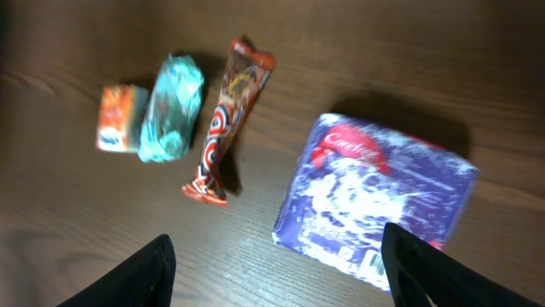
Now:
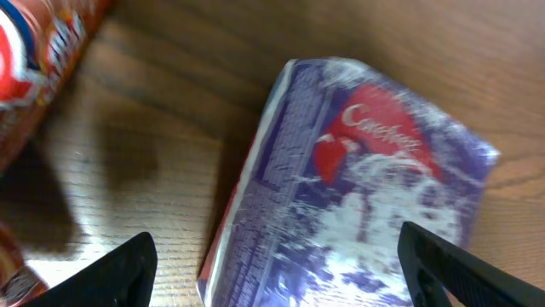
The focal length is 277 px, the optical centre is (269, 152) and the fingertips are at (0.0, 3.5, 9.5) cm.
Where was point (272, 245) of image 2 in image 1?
[292, 192]
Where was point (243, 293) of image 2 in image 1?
[282, 212]
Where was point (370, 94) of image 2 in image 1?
[343, 128]
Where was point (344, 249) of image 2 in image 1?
[320, 199]
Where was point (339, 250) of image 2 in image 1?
[317, 199]
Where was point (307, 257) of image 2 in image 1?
[305, 200]
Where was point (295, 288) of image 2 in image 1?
[300, 213]
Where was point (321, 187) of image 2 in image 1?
[314, 170]
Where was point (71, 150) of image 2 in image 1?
[241, 154]
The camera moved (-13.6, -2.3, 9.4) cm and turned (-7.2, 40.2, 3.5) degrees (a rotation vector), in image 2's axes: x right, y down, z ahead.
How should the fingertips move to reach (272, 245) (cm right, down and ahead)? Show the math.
In image 1: (292, 192)
Lens distortion: small
Without the rotation = (292, 192) rotated by (7.2, -40.2, -3.5) degrees = (75, 165)
Disparity in x = 75 - 272 = -197 px
Pixels from centre = 75 - 269 = -194 px
Depth = (focal length * move right - pixels from centre * move ahead) / disparity = (277 * (-13.6) - (-194) * 9.4) / (-197) = (-3767.2 - (-1823.6)) / (-197) = -1943.6 / (-197) = 9.9 cm
Right of the camera = (x - centre x) * depth / focal length = (272 - 269) * 9.9 / 277 = 0.1 cm
Down from the camera = (y - centre y) * depth / focal length = (245 - 152) * 9.9 / 277 = 3.3 cm
Offset = (right, down, depth) - fingertips = (0.1, 3.3, 9.9) - (0.0, 3.5, 9.5) = (0.1, -0.2, 0.4) cm
Between the fingers? yes
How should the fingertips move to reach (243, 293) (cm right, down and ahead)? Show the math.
In image 1: (282, 212)
Lens distortion: small
Without the rotation = (282, 212) rotated by (7.2, -40.2, -3.5) degrees = (63, 191)
Disparity in x = 63 - 243 = -180 px
Pixels from centre = 63 - 269 = -206 px
Depth = (focal length * move right - pixels from centre * move ahead) / disparity = (277 * (-13.6) - (-206) * 9.4) / (-180) = (-3767.2 - (-1936.4)) / (-180) = -1830.8 / (-180) = 10.2 cm
Right of the camera = (x - centre x) * depth / focal length = (243 - 269) * 10.2 / 277 = -1.0 cm
Down from the camera = (y - centre y) * depth / focal length = (293 - 152) * 10.2 / 277 = 5.2 cm
Offset = (right, down, depth) - fingertips = (-1.0, 5.2, 10.2) - (0.0, 3.5, 9.5) = (-1.0, 1.7, 0.7) cm
Between the fingers? no
